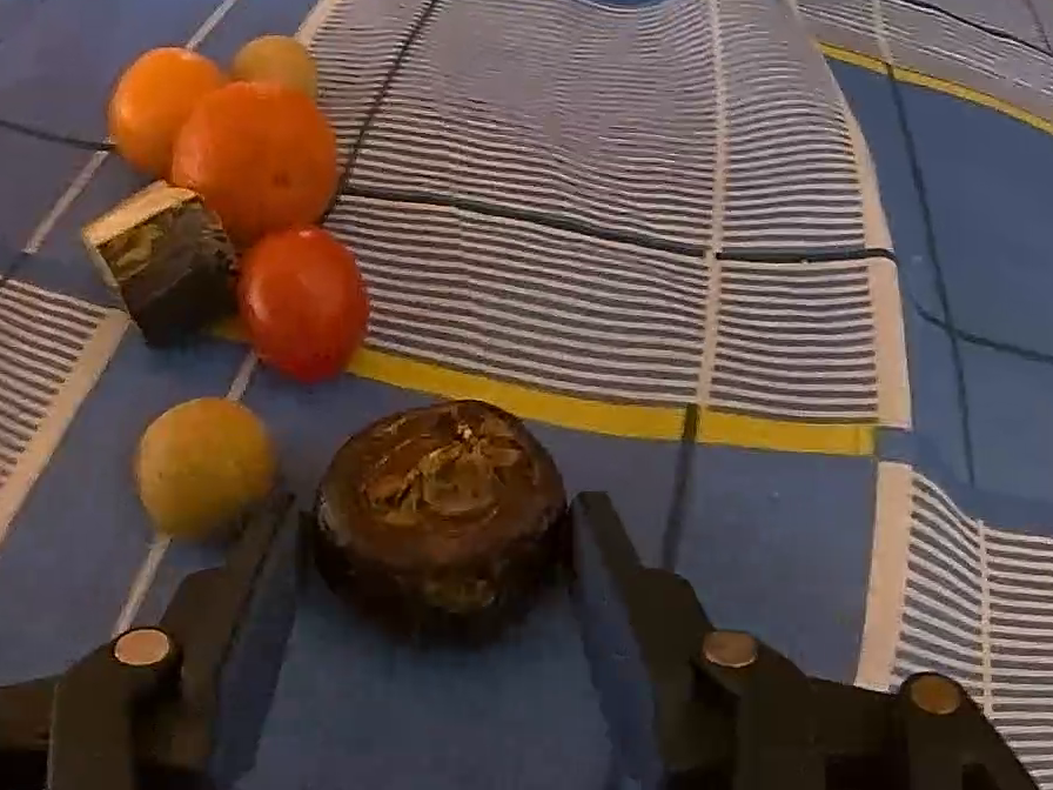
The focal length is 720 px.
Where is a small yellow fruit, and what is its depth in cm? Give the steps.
Pixel: (203, 459)
Edge pixels: (183, 402), (225, 528)
Span in pixels = √((225 - 183)² + (528 - 402)²) = 133 px
Physical span ≈ 2.4 cm
Depth = focal length × physical span / span in pixels = 720 × 2.4 / 133 = 13.0 cm
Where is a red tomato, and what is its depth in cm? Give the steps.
Pixel: (302, 288)
Edge pixels: (279, 232), (327, 376)
Span in pixels = √((327 - 279)² + (376 - 232)²) = 152 px
Physical span ≈ 3.0 cm
Depth = focal length × physical span / span in pixels = 720 × 3.0 / 152 = 14.2 cm
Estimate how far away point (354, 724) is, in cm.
10.8
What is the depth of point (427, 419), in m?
0.121
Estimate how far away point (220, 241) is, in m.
0.142
